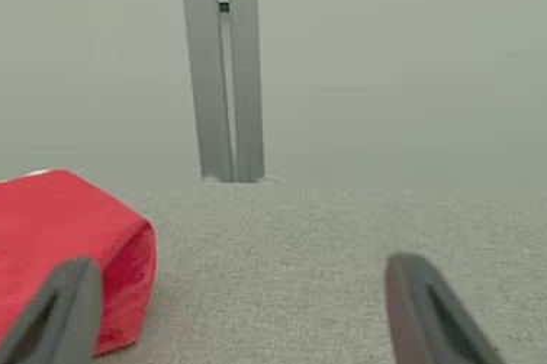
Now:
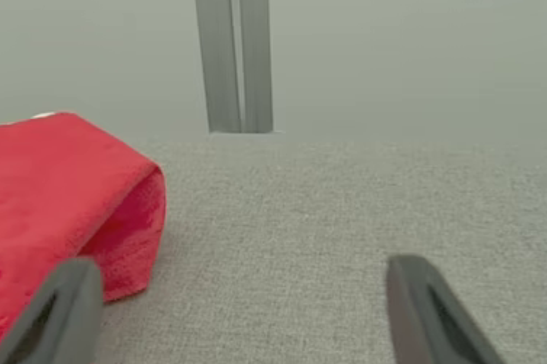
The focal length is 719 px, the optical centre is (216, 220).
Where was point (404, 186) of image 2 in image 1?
[387, 237]
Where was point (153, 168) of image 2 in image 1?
[143, 224]
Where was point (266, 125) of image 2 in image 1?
[257, 175]
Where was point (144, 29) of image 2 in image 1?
[138, 78]
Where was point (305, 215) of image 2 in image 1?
[291, 267]
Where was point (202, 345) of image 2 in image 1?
out of view
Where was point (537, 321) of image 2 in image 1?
out of view
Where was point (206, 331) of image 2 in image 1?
out of view
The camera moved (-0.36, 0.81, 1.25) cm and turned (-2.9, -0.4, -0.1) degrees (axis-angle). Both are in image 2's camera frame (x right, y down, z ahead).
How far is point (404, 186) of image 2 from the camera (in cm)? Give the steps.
Match in image 1: (387, 237)
Lens distortion: small
Without the rotation = (387, 237) rotated by (2.9, 0.4, 0.1) degrees = (392, 201)
Shift in y = 201 - 186 = 15 px
Pixels from centre = 201 - 220 = -19 px
Depth = (focal length * move down - pixels from centre * move ahead) / shift = (719 * 0.81 - (-19) * 1.25) / 15 = (582.39 - (-23.75)) / 15 = 606.14 / 15 = 40.4 cm
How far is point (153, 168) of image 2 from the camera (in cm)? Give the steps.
Match in image 1: (143, 224)
Lens distortion: small
Without the rotation = (143, 224) rotated by (2.9, 0.4, 0.1) degrees = (148, 187)
Shift in y = 187 - 168 = 19 px
Pixels from centre = 187 - 220 = -33 px
Depth = (focal length * move down - pixels from centre * move ahead) / shift = (719 * 0.81 - (-33) * 1.25) / 19 = (582.39 - (-41.25)) / 19 = 623.64 / 19 = 32.8 cm
